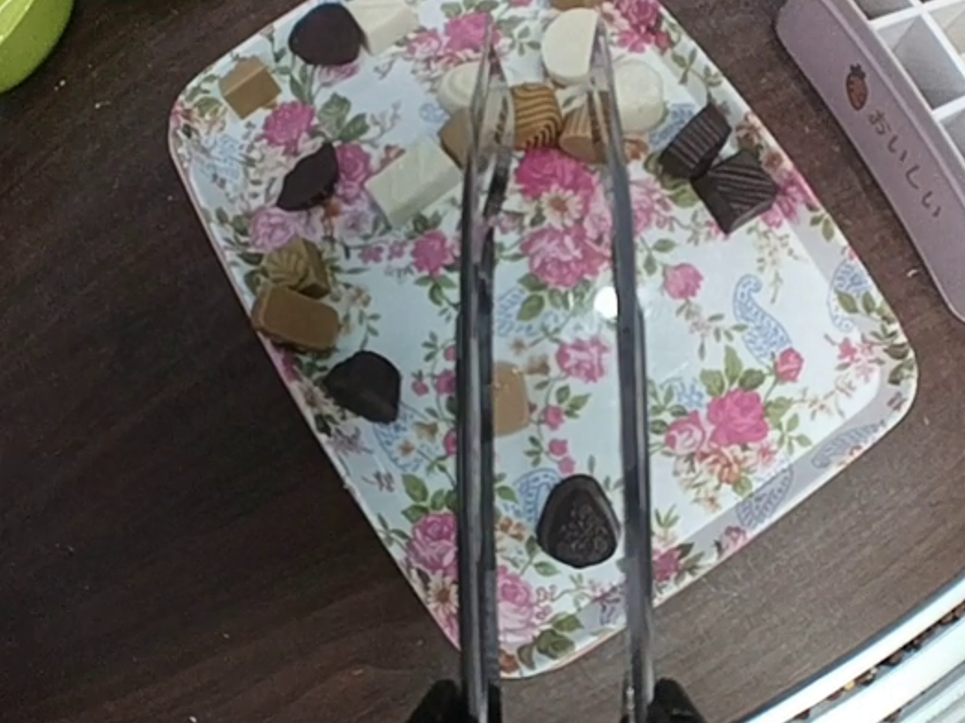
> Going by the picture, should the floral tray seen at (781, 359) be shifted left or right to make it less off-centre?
left
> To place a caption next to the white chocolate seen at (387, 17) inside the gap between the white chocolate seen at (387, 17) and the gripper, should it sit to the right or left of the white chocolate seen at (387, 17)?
right
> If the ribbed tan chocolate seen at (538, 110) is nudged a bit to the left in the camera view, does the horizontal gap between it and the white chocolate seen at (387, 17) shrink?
yes
